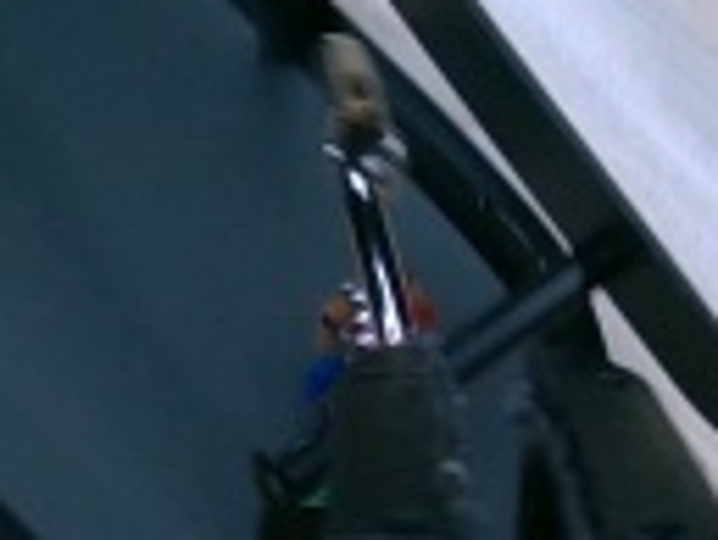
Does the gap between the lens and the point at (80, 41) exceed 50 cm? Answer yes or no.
no
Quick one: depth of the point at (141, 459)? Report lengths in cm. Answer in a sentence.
The point at (141, 459) is at a depth of 31.2 cm.
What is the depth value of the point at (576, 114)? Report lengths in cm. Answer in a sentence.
From where the picture was taken, the point at (576, 114) is about 32.3 cm away.
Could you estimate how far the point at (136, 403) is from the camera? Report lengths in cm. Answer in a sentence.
The distance from the camera to the point at (136, 403) is 31.4 cm.
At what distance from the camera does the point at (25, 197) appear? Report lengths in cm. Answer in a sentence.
The z-distance from the camera to the point at (25, 197) is 32.2 cm.
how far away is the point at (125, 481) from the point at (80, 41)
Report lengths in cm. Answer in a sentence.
The point at (125, 481) lies at a distance from the point at (80, 41) of about 11.6 cm.
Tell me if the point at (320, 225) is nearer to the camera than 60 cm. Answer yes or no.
yes
